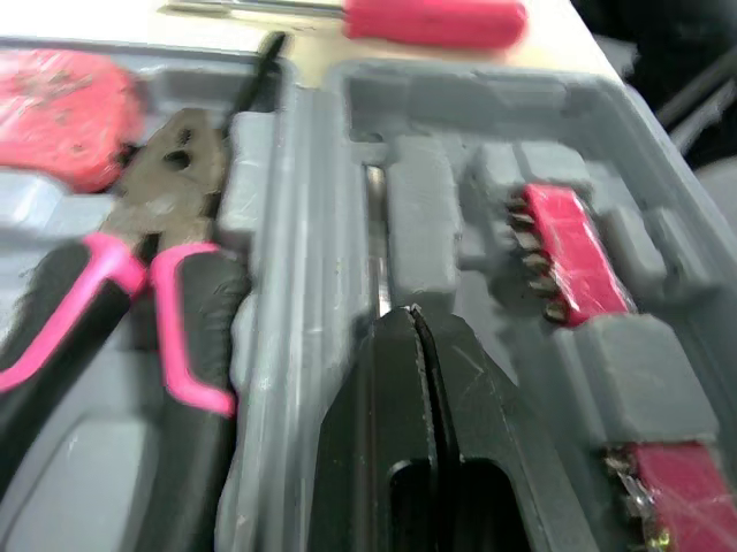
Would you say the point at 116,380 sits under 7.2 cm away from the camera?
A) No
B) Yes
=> A)
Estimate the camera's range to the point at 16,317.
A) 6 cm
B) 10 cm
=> B)
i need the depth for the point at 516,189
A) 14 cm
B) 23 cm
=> A)
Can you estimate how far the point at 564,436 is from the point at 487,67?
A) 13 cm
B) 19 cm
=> A)
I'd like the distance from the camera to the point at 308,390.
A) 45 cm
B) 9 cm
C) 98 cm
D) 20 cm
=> B)
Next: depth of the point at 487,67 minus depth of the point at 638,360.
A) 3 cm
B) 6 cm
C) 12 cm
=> B)
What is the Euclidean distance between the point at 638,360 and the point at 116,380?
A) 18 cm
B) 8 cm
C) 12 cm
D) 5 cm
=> C)
